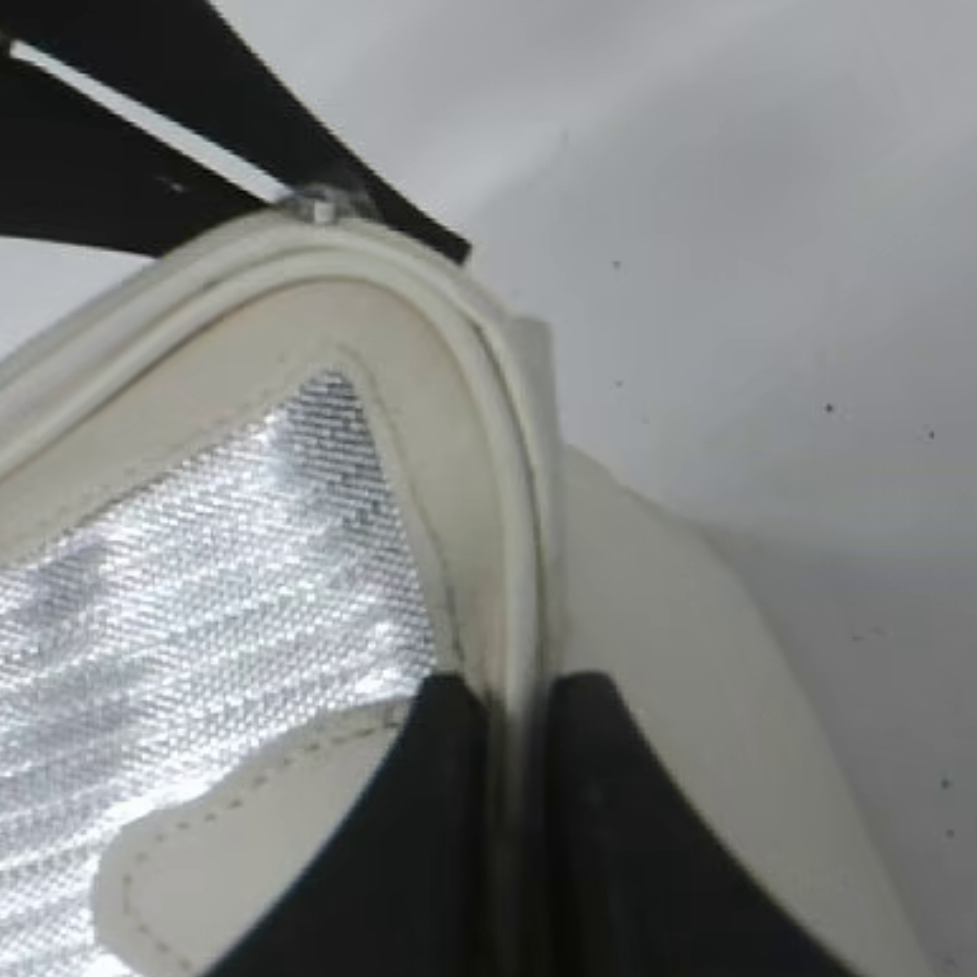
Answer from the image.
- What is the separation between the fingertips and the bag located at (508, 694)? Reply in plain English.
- Measured at the fingertips, my distance to the bag located at (508, 694) is 1.2 cm.
